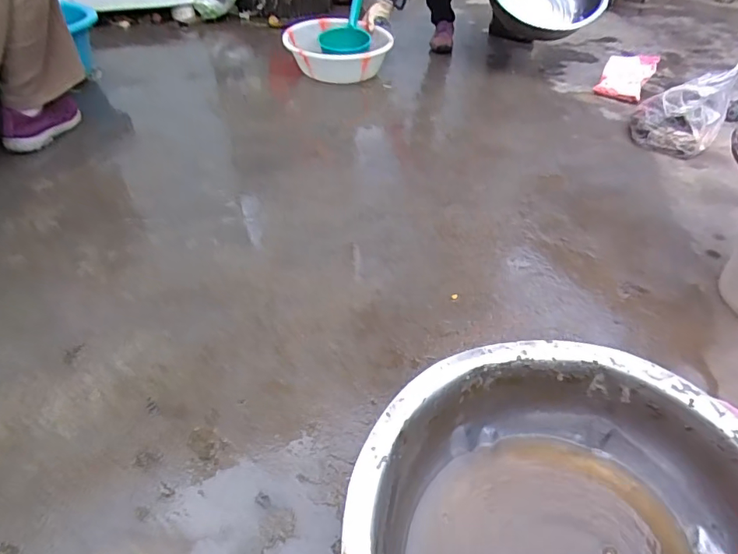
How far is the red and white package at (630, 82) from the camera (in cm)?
168.5
